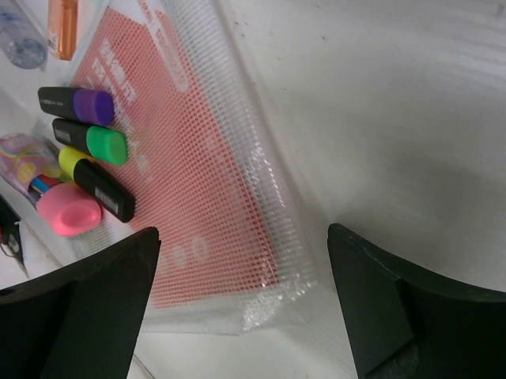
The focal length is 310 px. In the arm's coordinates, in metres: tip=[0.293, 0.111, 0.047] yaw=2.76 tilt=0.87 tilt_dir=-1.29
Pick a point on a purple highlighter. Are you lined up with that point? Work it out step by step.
Purple highlighter: at (84, 106)
Spot straight below the gripper: (274, 218)
Offset right in the image ≈ -0.156 m
Offset up in the image ≈ 0.064 m
Image right, in the arm's axes = (cos(yaw), sin(yaw)) = (cos(2.76), sin(2.76)) = (-0.928, 0.372)
Image up, in the arm's axes = (-sin(yaw), cos(yaw)) = (-0.372, -0.928)
Move = offset right × image right + offset up × image up = -0.156 × (-0.928, 0.372) + 0.064 × (-0.372, -0.928) = (0.121, -0.117) m
Target = tip + move = (0.293, 0.111) + (0.121, -0.117) = (0.414, -0.006) m
Length of the move = √(0.121² + (-0.117)²) = 0.168 m
Lined up (within 0.02 m)? 0.168 ≥ 0.02, so no
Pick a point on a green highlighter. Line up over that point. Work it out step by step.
Green highlighter: at (104, 144)
Spot straight below the gripper: (274, 218)
Offset right in the image ≈ -0.137 m
Offset up in the image ≈ 0.036 m
Image right, in the arm's axes = (cos(yaw), sin(yaw)) = (cos(2.76), sin(2.76)) = (-0.928, 0.372)
Image up, in the arm's axes = (-sin(yaw), cos(yaw)) = (-0.372, -0.928)
Move = offset right × image right + offset up × image up = -0.137 × (-0.928, 0.372) + 0.036 × (-0.372, -0.928) = (0.114, -0.084) m
Target = tip + move = (0.293, 0.111) + (0.114, -0.084) = (0.407, 0.027) m
Length of the move = √(0.114² + (-0.084)²) = 0.142 m
Lined up already (within 0.02 m)? 0.142 ≥ 0.02, so no
